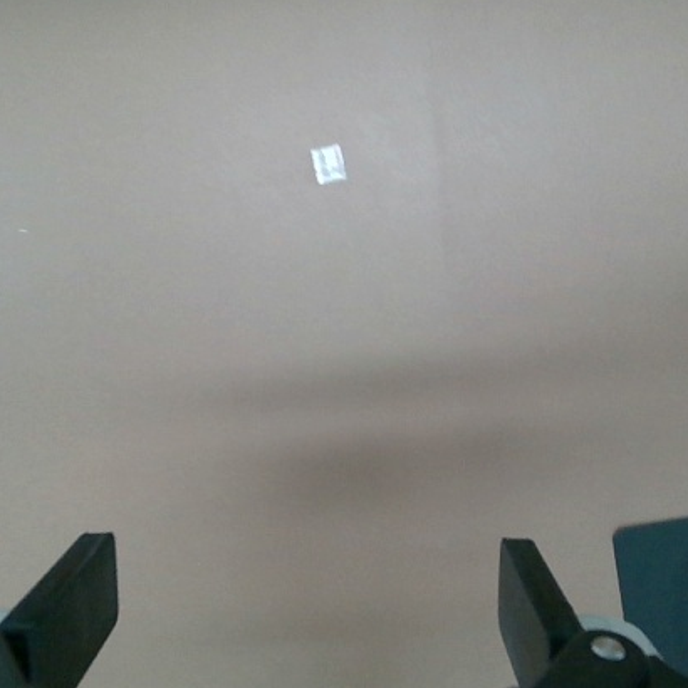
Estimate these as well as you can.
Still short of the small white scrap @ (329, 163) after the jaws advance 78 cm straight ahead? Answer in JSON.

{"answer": false}

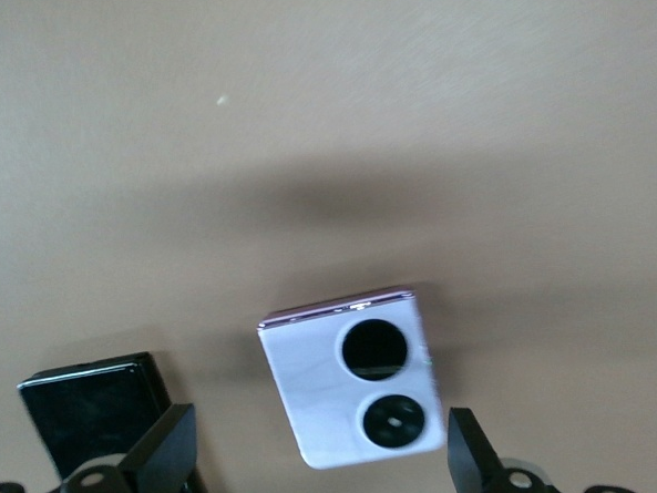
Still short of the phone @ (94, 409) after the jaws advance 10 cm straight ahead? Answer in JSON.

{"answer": false}

